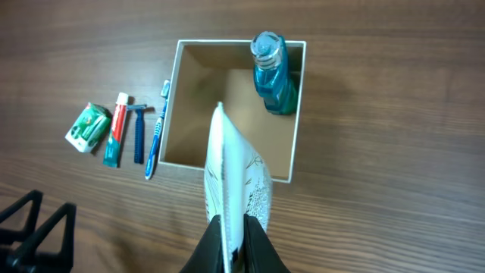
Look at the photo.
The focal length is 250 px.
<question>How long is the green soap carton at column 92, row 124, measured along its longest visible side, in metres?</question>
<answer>0.092</answer>
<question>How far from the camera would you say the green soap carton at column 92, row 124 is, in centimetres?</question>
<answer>47.3</answer>
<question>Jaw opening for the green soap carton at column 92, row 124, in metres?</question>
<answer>0.056</answer>
